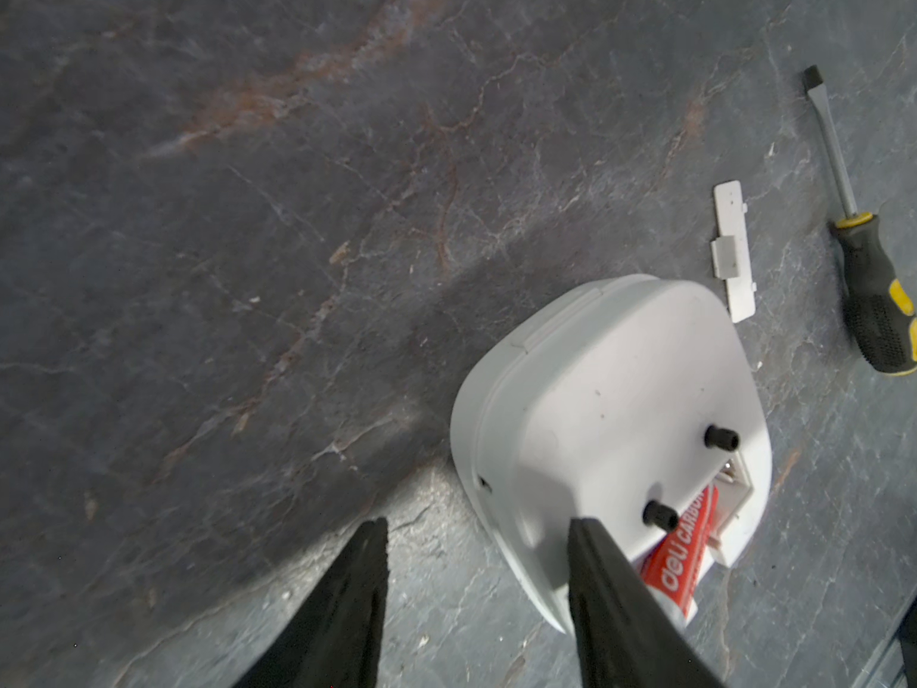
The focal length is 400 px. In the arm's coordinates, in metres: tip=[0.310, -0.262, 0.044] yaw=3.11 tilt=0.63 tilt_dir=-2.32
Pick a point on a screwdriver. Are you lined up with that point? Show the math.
Screwdriver: pixel (881, 319)
Where the gripper would land if it went straight down: (429, 494)
Error right in the picture ~ 0.237 m
Error up in the picture ~ 0.048 m
Picture right, in the arm's axes = (cos(yaw), sin(yaw)) = (cos(3.11), sin(3.11)) = (-1.000, 0.032)
Picture up, in the arm's axes = (-sin(yaw), cos(yaw)) = (-0.032, -1.000)
Move = error right * picture right + error up * picture up = 0.237 * (-1.000, 0.032) + 0.048 * (-0.032, -1.000) = (-0.239, -0.040) m
Target = tip + move = (0.310, -0.262) + (-0.239, -0.040) = (0.071, -0.302) m
Distance to move = sqrt((-0.239)**2 + (-0.040)**2) = 0.242 m
Lined up (within 0.02 m)? 0.242 >= 0.02, so no
